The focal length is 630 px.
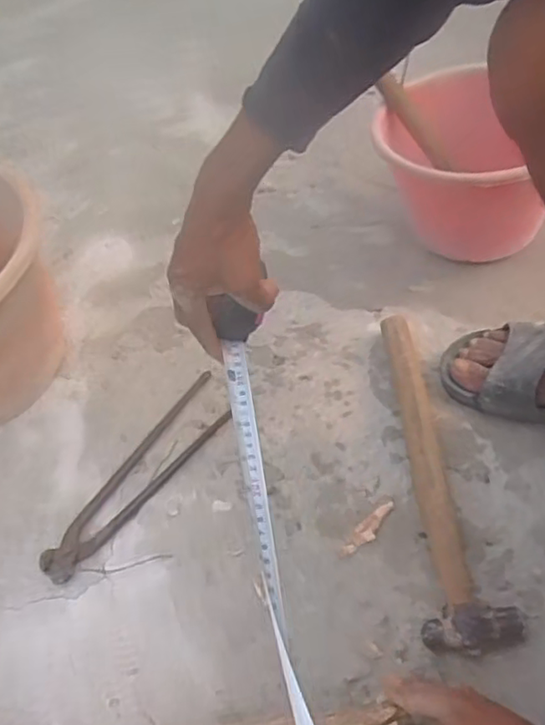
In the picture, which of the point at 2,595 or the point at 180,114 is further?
the point at 180,114

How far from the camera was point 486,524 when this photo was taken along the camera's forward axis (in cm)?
57.4

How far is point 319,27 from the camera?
39.3cm

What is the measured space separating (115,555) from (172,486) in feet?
0.260

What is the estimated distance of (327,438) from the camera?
65.1 cm

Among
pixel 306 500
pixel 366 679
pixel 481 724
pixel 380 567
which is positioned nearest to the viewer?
pixel 481 724

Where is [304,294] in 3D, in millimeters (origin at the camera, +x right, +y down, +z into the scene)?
(40, -86, 770)

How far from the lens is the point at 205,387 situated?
0.700 meters

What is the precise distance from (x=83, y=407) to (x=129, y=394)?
51 mm

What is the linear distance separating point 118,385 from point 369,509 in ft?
0.999

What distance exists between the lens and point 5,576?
59.7 centimetres

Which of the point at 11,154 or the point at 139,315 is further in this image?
the point at 11,154

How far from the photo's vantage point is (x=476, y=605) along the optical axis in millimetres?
531

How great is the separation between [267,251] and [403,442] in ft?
1.060

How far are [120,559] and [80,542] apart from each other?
1.65 inches

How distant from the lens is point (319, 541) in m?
0.589

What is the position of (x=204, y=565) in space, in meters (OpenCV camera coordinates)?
(-0.060, 0.178, 0.589)

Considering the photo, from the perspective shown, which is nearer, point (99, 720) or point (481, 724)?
point (481, 724)

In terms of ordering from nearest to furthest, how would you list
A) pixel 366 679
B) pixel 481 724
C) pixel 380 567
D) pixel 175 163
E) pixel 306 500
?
pixel 481 724, pixel 366 679, pixel 380 567, pixel 306 500, pixel 175 163

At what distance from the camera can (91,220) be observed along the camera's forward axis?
35.56 inches

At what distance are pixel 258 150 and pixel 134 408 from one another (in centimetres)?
34.4

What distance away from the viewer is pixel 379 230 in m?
0.838

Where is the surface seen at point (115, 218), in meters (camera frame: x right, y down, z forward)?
(-0.226, -0.211, 0.903)
